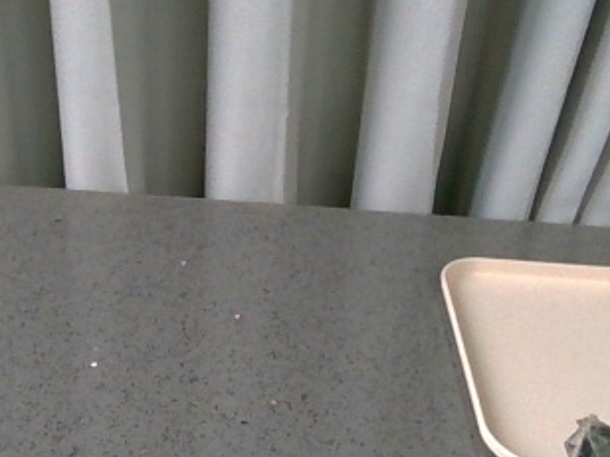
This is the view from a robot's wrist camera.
Guess how far the spot at (361, 329) is from the lens. [meters]
Answer:
0.549
Give me the range from the camera to the spot at (169, 329). [meters]
Answer:
0.526
What distance separates the spot at (137, 93) from the camera, in meters?
Answer:
0.664
